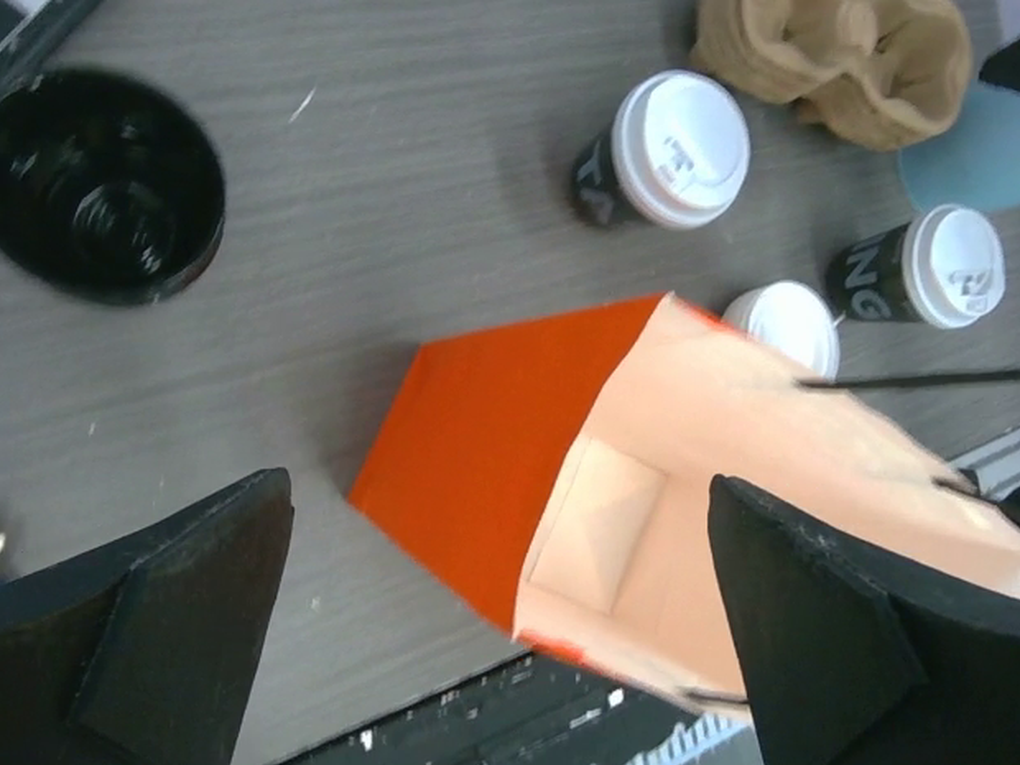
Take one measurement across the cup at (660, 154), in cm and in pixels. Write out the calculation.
Actual span ≈ 8.5 cm
Edges: (657, 225), (664, 72)
Apparent span = √((664 − 657)² + (225 − 72)²) = 153 px
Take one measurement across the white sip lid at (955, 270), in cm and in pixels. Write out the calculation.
Actual span ≈ 8.6 cm
Edges: (955, 206), (955, 328)
Apparent span = 328 − 206 = 122 px
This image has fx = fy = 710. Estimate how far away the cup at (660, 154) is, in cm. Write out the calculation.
Depth = focal length × actual span ÷ apparent span = 710 × 8.5 ÷ 153 = 39.4 cm
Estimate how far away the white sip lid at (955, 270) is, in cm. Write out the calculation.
Depth = focal length × actual span ÷ apparent span = 710 × 8.6 ÷ 122 = 50.0 cm
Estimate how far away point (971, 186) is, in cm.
58.1
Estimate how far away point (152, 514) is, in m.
0.39
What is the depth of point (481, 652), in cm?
47.1
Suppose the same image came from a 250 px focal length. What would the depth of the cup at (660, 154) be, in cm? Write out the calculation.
Depth = focal length × actual span ÷ apparent span = 250 × 8.5 ÷ 153 = 13.9 cm
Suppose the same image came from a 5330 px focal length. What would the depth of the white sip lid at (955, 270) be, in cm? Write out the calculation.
Depth = focal length × actual span ÷ apparent span = 5330 × 8.6 ÷ 122 = 375.7 cm
